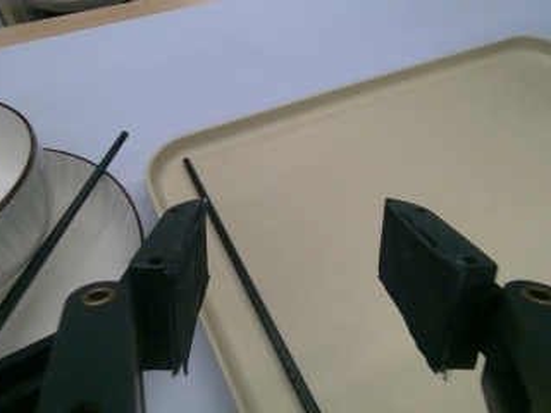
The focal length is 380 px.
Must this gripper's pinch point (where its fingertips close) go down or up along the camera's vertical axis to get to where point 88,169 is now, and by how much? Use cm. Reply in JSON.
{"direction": "up", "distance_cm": 2.8}

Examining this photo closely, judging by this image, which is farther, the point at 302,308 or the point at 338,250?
the point at 338,250

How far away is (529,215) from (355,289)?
12.2 centimetres

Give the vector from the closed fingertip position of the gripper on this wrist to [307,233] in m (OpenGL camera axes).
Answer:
(0.014, -0.008, -0.102)

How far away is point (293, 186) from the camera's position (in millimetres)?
238

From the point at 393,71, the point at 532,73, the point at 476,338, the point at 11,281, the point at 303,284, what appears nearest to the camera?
the point at 476,338

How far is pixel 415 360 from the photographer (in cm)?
17.5

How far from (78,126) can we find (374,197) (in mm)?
218

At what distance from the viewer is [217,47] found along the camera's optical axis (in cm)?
34.8

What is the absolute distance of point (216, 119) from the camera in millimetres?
280

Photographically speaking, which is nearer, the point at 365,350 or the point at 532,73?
the point at 365,350

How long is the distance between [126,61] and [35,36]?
5.62 inches

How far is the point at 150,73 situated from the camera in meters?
0.318

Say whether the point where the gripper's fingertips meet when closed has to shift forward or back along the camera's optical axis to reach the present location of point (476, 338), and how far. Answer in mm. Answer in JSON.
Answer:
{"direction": "back", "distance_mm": 45}

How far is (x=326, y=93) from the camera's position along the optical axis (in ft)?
0.929

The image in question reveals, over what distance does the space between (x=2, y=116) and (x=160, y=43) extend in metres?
0.208

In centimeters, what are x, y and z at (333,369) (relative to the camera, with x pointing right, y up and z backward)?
(2.6, -7.4, -17.0)

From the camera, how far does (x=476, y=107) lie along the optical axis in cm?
29.6

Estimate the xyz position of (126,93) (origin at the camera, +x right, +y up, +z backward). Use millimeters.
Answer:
(-122, 92, -298)

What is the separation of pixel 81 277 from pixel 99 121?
13.8 centimetres

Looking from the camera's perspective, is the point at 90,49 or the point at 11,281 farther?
the point at 90,49

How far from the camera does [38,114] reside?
0.916 ft

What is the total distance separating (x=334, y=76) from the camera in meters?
0.321

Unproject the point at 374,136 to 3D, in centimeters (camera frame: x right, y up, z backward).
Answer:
(7.0, 5.0, -27.1)

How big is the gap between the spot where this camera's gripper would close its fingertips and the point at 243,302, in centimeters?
8.7

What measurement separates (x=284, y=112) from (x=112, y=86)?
0.486ft

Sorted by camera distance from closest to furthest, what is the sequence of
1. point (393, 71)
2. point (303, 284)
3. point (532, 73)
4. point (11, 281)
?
point (11, 281), point (303, 284), point (393, 71), point (532, 73)
